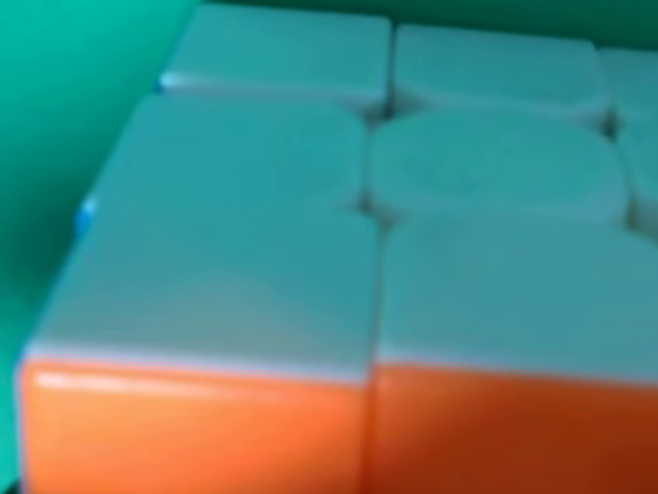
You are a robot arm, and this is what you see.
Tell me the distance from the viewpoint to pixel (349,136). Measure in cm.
9.4

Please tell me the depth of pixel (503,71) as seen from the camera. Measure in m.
0.108

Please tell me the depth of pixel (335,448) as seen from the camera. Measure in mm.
71

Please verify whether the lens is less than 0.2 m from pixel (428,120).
Yes

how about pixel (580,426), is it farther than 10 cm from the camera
No

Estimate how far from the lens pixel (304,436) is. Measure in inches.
2.8

